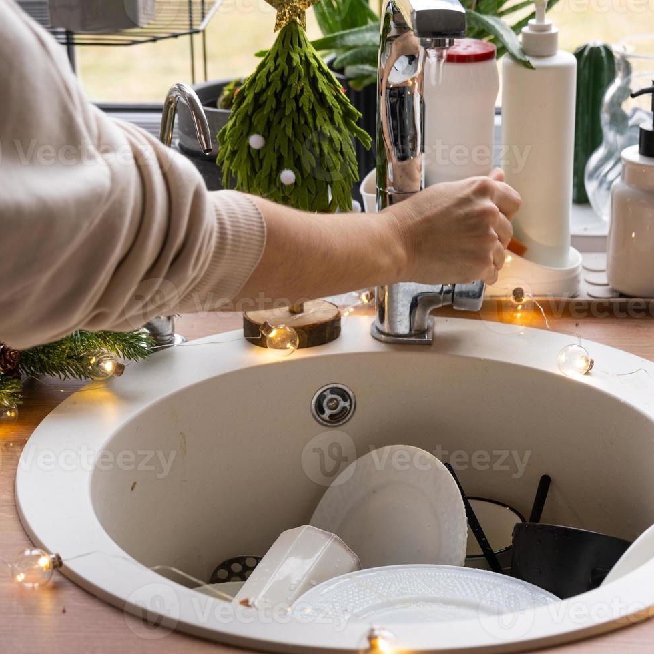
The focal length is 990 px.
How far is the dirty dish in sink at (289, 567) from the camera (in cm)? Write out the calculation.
Opposite edges: (234, 599), (341, 540)
Actual span ≈ 10.0 cm
Span in pixels = sqrt((341 - 234)^2 + (599 - 540)^2) = 122 px
Depth = focal length * actual span / span in pixels = 990 * 10.0 / 122 = 81.1 cm
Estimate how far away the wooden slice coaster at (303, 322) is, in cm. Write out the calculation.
Opposite edges: (243, 334), (341, 318)
Actual span ≈ 9.4 cm
Span in pixels = sqrt((341 - 243)^2 + (334 - 318)^2) = 99 px
Depth = focal length * actual span / span in pixels = 990 * 9.4 / 99 = 94.0 cm
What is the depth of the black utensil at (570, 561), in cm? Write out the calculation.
Opposite edges: (512, 533), (623, 554)
Actual span ≈ 9.1 cm
Span in pixels = sqrt((623 - 512)^2 + (554 - 533)^2) = 113 px
Depth = focal length * actual span / span in pixels = 990 * 9.1 / 113 = 79.7 cm
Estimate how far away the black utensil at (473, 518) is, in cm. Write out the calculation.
Opposite edges: (443, 463), (498, 573)
Actual span ≈ 11.2 cm
Span in pixels = sqrt((498 - 443)^2 + (573 - 463)^2) = 123 px
Depth = focal length * actual span / span in pixels = 990 * 11.2 / 123 = 90.1 cm
